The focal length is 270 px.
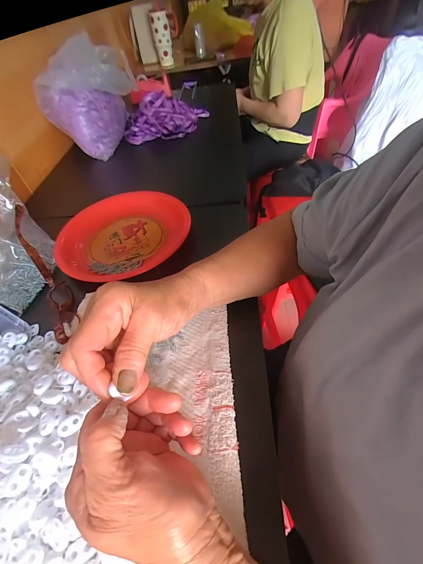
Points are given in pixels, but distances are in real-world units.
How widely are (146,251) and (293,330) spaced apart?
2.767 ft

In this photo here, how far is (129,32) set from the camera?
47.28 inches

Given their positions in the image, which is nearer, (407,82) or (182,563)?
(182,563)

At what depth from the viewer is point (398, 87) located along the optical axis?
1160 mm

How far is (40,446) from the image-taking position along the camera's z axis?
0.244m

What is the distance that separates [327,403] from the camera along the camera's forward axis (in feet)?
0.791

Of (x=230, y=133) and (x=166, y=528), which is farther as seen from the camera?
(x=230, y=133)

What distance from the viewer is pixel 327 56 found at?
5.805ft

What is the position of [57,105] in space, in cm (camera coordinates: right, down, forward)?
(-36.5, -41.8, 63.7)

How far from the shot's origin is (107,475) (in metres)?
0.158

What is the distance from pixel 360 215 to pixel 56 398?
342mm

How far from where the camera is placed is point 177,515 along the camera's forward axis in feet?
0.507

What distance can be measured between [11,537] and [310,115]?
130.9 cm

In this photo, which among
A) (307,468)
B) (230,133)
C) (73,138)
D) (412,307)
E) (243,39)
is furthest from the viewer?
(243,39)

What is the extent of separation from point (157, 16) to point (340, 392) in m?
1.530

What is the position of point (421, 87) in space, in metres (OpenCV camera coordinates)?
(0.890, -0.827, 1.144)

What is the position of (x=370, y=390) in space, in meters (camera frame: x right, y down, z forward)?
(0.120, 0.082, 0.204)

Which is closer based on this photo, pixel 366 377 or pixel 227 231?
pixel 366 377

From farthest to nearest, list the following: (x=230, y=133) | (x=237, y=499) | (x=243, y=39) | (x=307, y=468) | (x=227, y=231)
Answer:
(x=243, y=39), (x=230, y=133), (x=227, y=231), (x=307, y=468), (x=237, y=499)

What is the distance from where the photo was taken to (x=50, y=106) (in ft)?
2.182

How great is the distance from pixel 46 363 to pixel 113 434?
198 mm

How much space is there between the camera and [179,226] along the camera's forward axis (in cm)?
46.6

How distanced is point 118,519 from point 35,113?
81.2 centimetres
